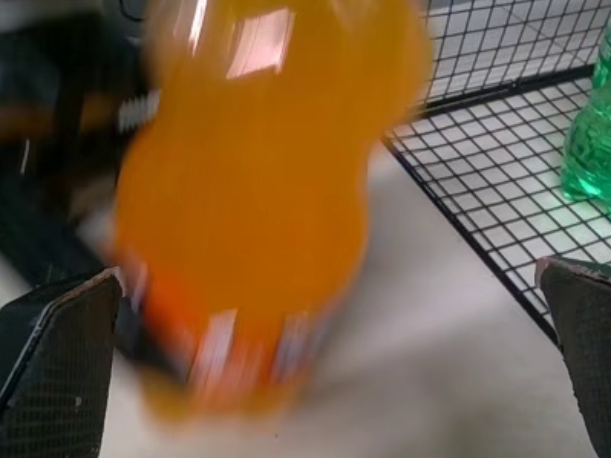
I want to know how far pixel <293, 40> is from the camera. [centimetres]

About 11.3 centimetres.

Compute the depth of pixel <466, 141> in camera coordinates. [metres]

That's 0.327 metres.

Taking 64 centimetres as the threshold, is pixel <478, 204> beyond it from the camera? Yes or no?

No.

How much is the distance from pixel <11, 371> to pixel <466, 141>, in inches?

I'd say 11.6 inches.

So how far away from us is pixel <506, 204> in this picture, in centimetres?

That's 29.3 centimetres.

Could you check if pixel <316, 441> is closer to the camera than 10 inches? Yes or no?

Yes.

